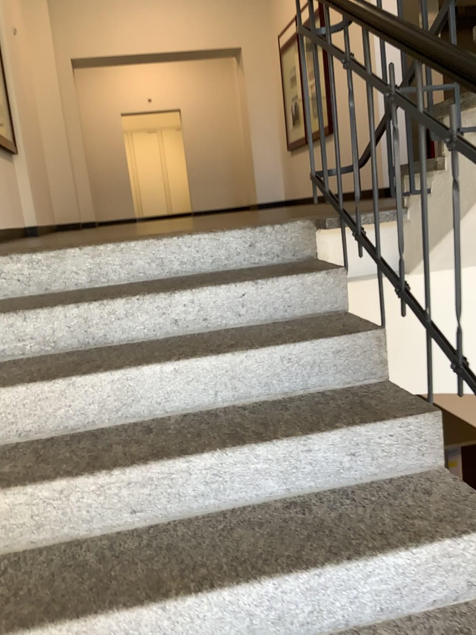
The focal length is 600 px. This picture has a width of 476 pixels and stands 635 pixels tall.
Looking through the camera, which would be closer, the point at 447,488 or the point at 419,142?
the point at 447,488

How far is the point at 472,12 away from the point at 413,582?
1.46 metres

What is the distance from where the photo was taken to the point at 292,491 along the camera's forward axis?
5.02ft

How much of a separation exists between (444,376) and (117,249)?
132 cm

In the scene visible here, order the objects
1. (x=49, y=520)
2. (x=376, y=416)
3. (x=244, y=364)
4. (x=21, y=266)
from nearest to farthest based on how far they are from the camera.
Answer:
(x=49, y=520), (x=376, y=416), (x=244, y=364), (x=21, y=266)

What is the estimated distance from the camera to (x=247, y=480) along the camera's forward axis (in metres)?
1.49

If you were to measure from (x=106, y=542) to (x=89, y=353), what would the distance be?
0.64 meters

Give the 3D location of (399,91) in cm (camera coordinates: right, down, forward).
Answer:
(45, -63, 166)

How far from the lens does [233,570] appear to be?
124 cm

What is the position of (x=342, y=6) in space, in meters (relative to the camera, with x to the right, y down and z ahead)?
(0.31, -0.90, 1.74)

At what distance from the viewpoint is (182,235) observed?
2.36 meters

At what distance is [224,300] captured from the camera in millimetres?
2026

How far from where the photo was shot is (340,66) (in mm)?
2024

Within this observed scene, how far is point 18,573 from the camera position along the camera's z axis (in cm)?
131

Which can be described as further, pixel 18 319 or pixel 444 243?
pixel 18 319

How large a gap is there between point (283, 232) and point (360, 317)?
439 mm

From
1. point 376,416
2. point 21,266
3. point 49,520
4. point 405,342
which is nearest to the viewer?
point 49,520

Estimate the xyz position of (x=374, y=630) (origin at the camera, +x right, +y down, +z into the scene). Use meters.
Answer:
(0.28, 0.64, 1.26)

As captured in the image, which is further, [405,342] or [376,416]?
[405,342]

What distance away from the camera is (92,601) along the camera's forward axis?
1.19 meters

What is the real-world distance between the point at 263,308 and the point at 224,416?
0.50 m

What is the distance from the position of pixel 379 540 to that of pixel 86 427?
84cm

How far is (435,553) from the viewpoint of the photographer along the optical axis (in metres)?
1.28
